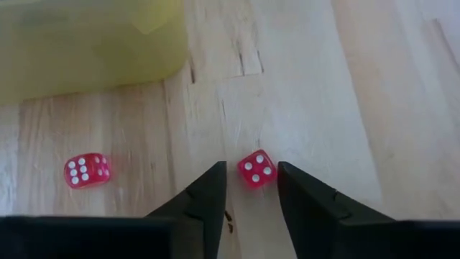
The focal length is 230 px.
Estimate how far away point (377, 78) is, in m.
0.120
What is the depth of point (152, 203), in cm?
11.1
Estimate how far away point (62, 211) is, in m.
0.112
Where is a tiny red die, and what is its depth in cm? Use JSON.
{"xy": [256, 170], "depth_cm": 10.6}
